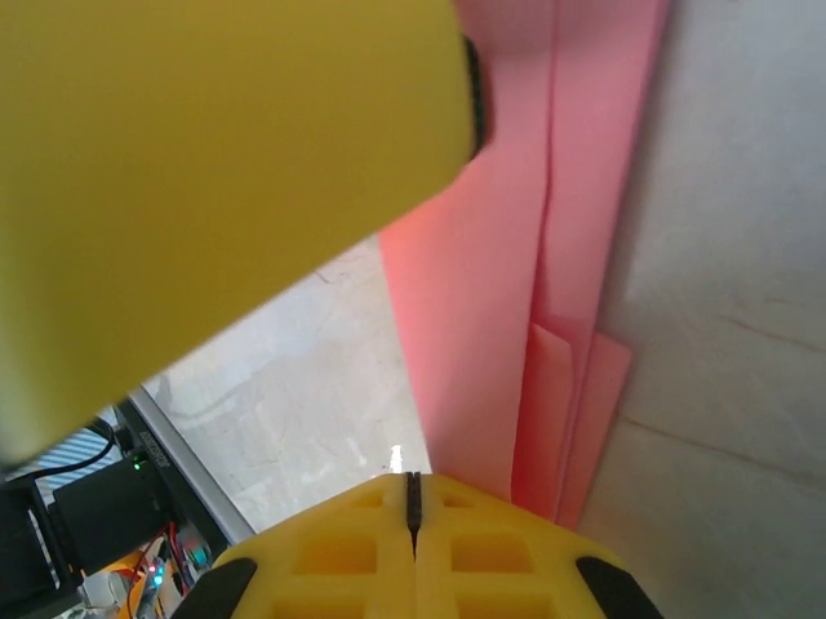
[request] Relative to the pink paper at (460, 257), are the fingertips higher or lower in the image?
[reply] Lower.
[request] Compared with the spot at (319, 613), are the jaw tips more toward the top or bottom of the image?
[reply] Top.
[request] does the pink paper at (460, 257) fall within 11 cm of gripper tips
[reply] Yes.
